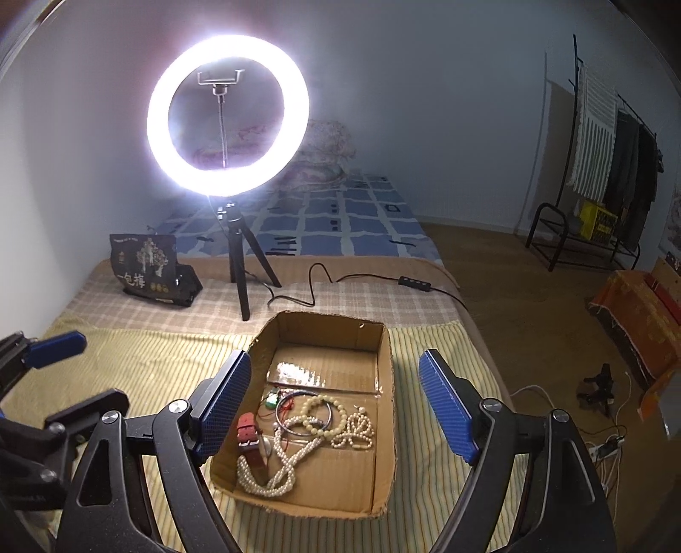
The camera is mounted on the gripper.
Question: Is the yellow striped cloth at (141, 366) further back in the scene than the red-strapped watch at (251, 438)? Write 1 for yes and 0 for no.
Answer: 1

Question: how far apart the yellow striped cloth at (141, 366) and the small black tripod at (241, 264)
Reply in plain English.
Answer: The distance separating the yellow striped cloth at (141, 366) and the small black tripod at (241, 264) is roughly 10.1 in.

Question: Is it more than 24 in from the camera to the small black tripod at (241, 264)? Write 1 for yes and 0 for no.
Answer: 0

